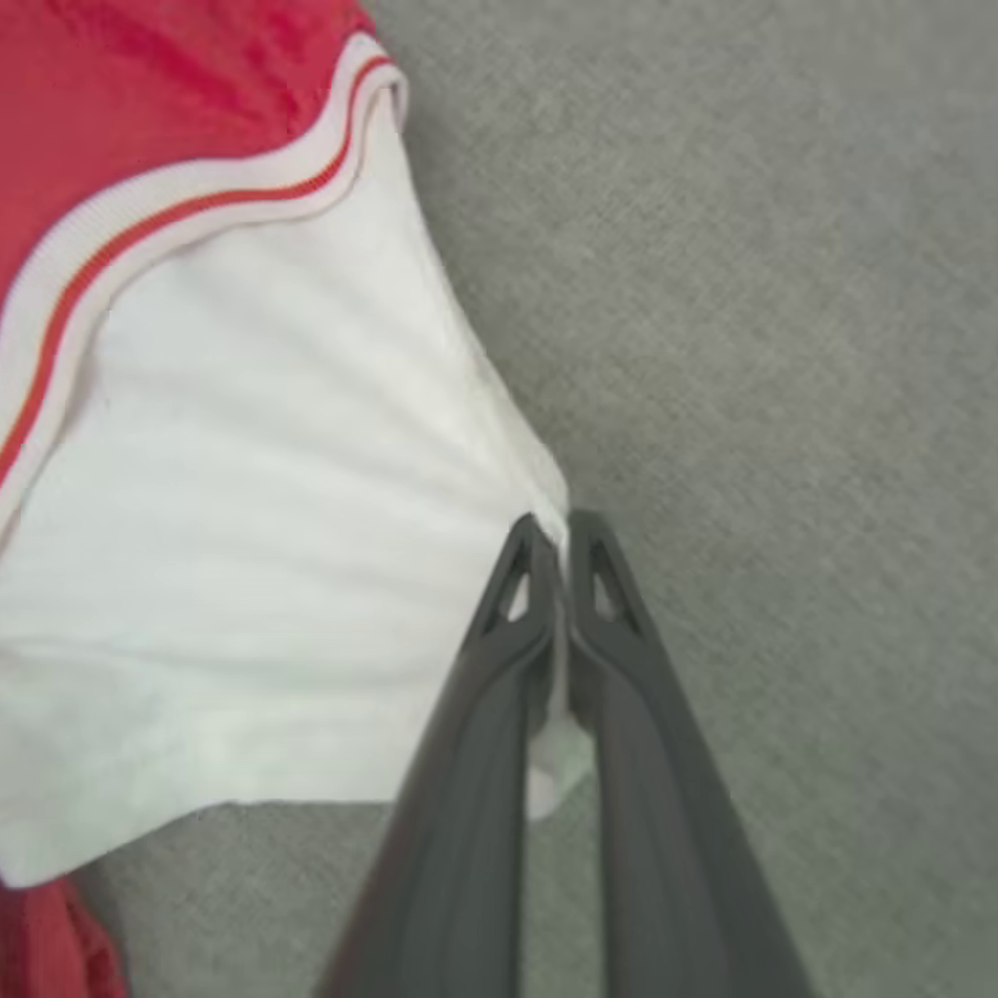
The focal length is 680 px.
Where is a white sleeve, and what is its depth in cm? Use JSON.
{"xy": [248, 555], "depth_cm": 12.8}
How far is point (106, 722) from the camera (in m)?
0.12
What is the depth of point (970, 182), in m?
0.16
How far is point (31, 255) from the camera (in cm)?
12.3
